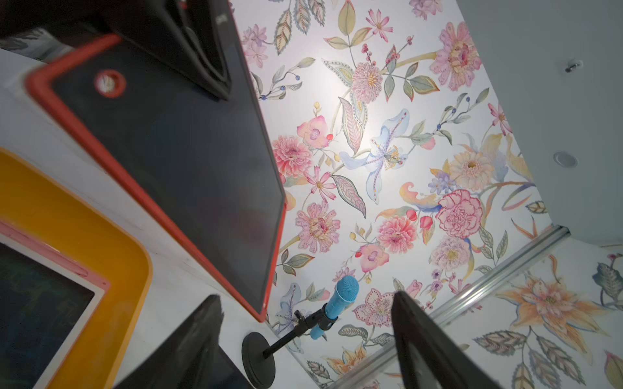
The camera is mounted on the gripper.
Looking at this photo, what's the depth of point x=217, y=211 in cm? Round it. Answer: about 14 centimetres
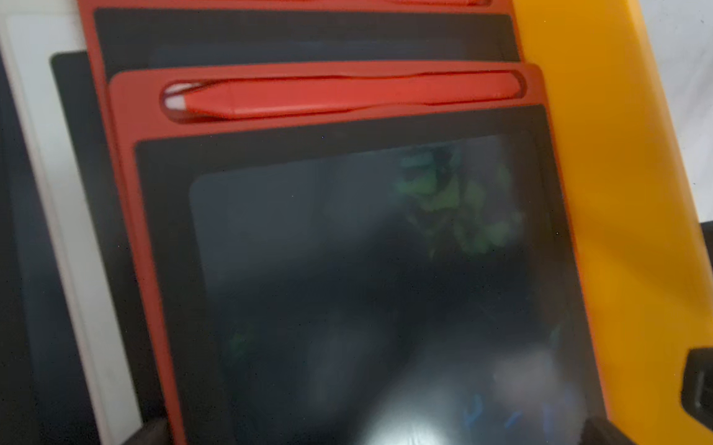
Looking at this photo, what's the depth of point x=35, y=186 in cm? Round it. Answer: about 10 centimetres
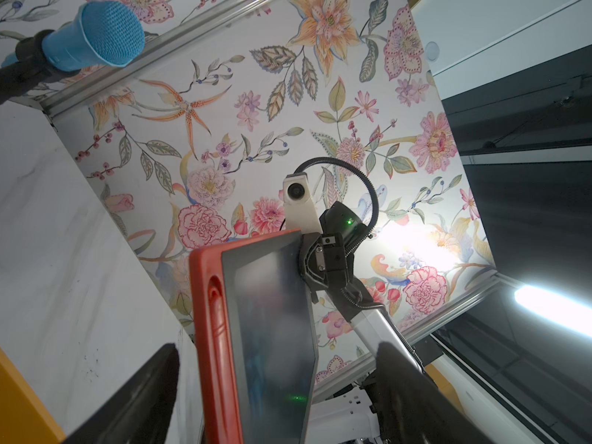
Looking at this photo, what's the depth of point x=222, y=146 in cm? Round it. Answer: about 66 centimetres
